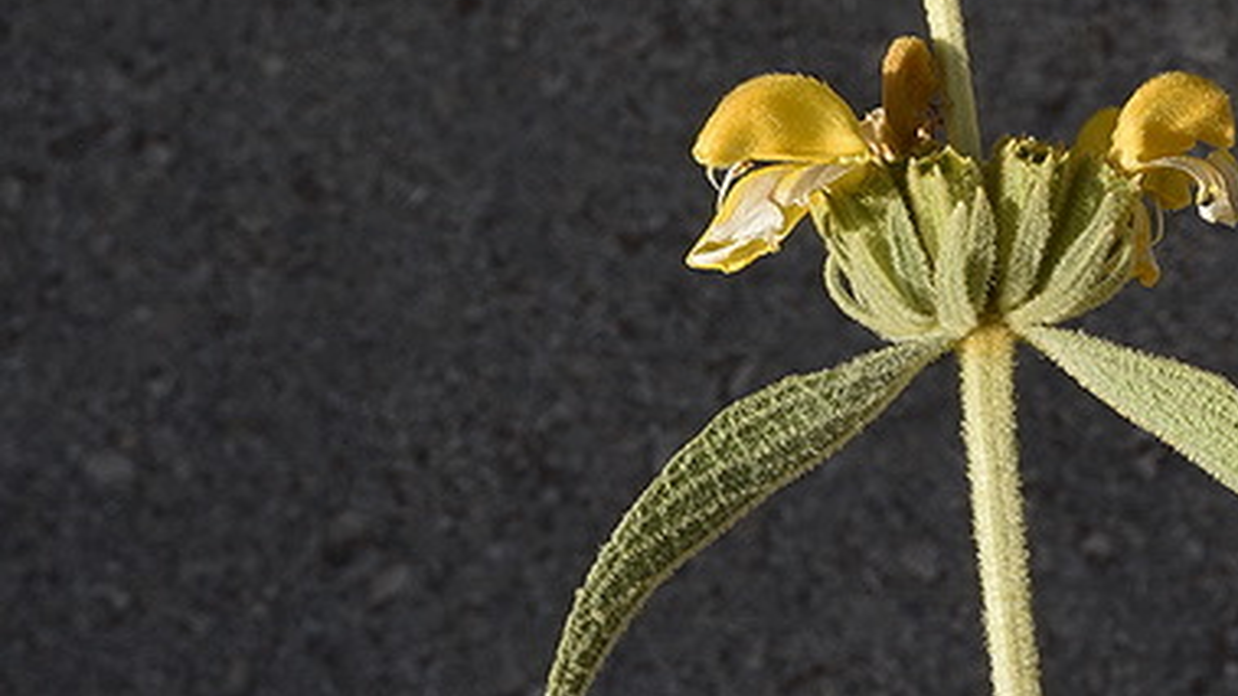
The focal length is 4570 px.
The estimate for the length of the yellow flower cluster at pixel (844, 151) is 5.1 cm.
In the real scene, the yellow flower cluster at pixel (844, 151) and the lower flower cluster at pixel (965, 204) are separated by 2.6 cm, point to point.
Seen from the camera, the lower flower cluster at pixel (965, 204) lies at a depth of 41.5 cm.
